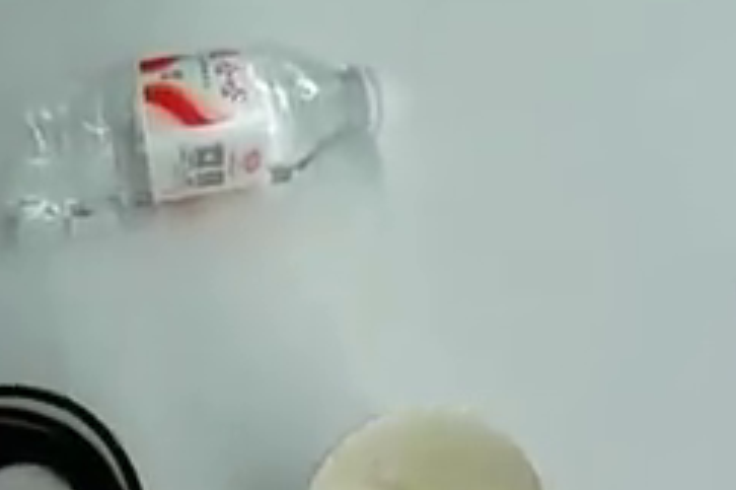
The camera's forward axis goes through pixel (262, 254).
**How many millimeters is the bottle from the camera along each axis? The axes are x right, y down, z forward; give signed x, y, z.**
(-45, -36, 239)

